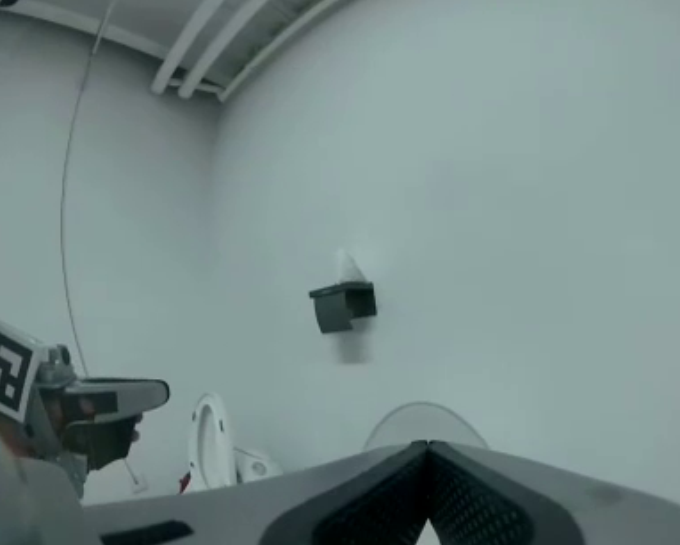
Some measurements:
* **pixel [355, 198] distance from viewpoint:** 92 cm
* **pixel [600, 355] camera range:** 37 cm
* **real distance pixel [255, 462] to pixel [554, 312]:** 102 cm
* **pixel [486, 353] vs pixel [554, 312] closest:** Pixel [554, 312]
